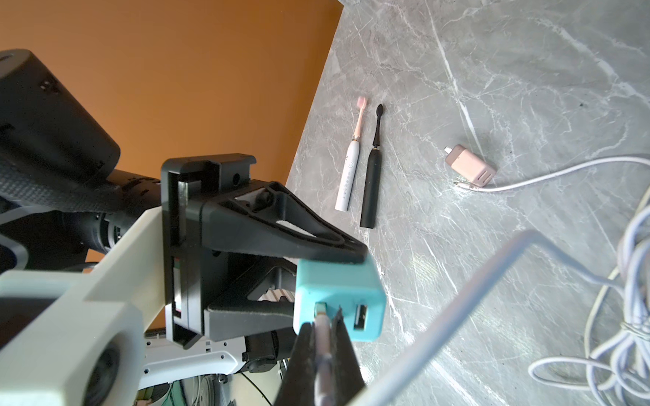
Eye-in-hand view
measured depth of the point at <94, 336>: 6.6 centimeters
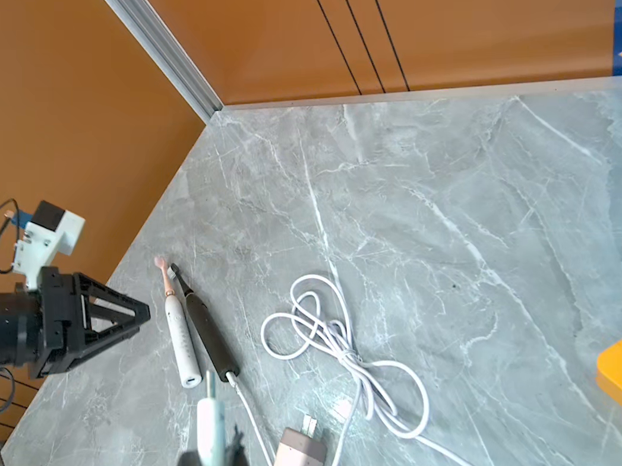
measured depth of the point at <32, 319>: 27.3 centimeters
